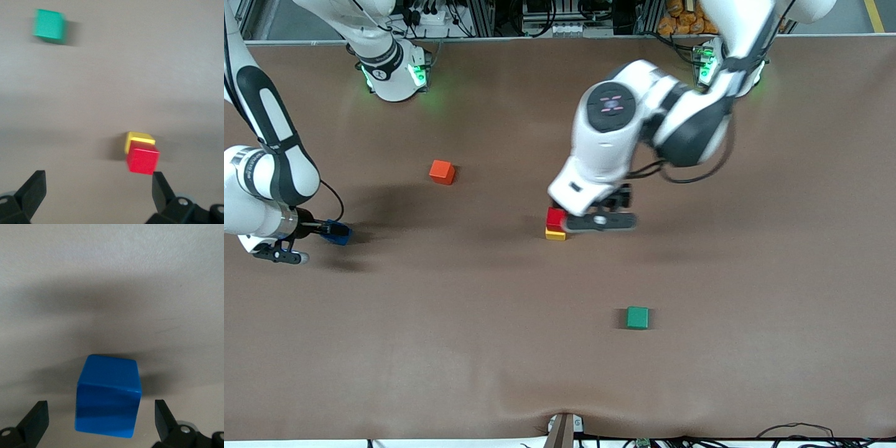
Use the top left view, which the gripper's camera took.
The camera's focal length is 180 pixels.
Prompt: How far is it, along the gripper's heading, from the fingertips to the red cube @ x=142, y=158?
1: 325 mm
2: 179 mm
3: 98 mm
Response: 2

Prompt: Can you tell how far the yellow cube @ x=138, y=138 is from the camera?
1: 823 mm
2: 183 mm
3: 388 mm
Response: 3

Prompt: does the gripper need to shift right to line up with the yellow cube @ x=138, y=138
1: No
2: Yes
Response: 2

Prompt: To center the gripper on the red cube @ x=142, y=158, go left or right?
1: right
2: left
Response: 1

